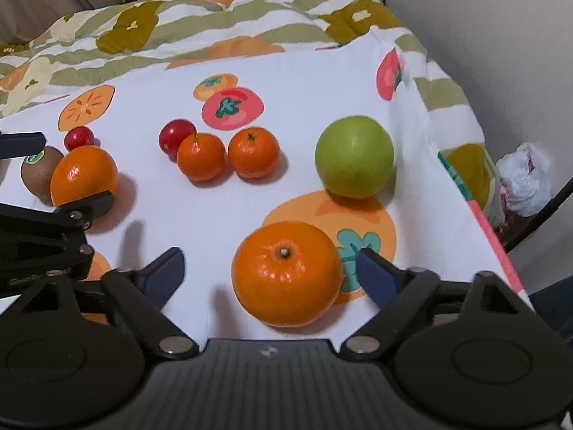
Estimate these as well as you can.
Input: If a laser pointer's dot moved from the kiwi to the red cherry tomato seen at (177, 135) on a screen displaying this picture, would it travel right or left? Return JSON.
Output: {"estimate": "right"}
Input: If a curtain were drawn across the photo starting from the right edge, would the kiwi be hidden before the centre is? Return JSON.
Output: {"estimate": "no"}
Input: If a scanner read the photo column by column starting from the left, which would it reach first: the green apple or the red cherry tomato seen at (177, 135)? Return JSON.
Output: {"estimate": "the red cherry tomato"}
